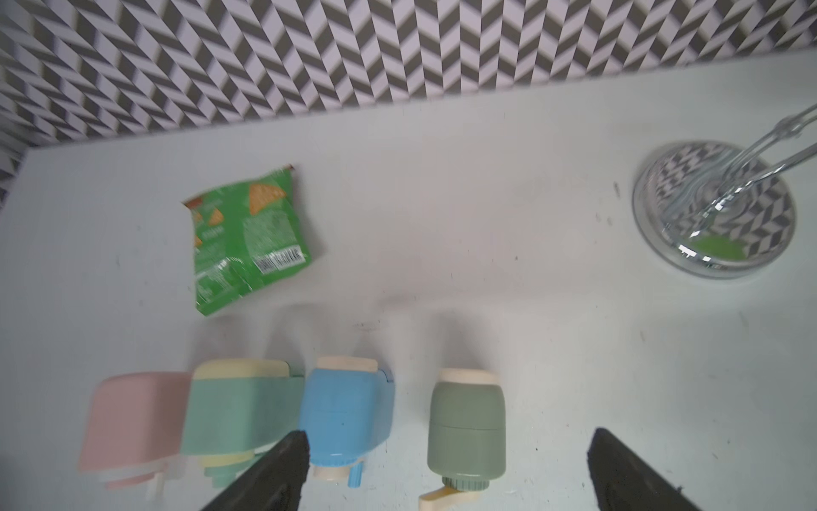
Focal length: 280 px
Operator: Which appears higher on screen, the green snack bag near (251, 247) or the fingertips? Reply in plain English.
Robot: In the image, the green snack bag near (251, 247) appears higher than the fingertips.
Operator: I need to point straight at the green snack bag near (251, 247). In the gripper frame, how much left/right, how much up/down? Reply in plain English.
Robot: The gripper should go 18.6cm to the left and 2.3cm down.
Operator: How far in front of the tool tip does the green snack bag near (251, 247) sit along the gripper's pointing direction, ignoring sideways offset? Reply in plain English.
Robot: About 21.0cm, forward only.
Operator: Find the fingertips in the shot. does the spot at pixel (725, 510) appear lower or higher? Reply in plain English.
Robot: In the shot, the spot at pixel (725, 510) appears lower than the fingertips.
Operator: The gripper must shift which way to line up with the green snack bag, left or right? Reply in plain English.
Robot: It's left for the green snack bag.
